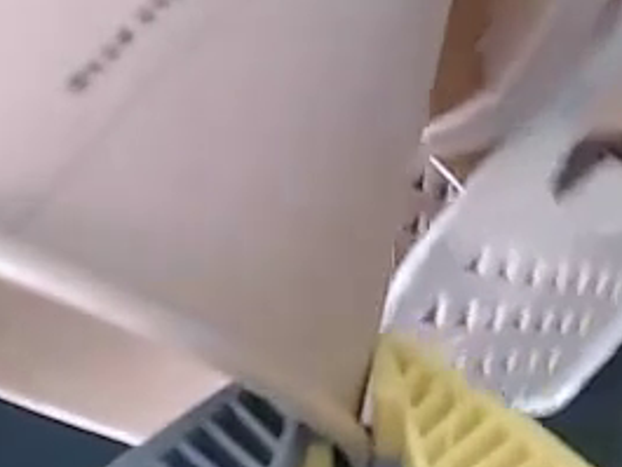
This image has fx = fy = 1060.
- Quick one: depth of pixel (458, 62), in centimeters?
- Roughly 19.5 cm
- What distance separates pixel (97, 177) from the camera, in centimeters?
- Roughly 10.3 cm
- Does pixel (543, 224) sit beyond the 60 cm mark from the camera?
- No
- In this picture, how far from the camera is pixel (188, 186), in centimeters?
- Roughly 10.7 cm
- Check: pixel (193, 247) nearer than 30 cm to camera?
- Yes
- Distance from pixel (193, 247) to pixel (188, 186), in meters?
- Roughly 0.006 m
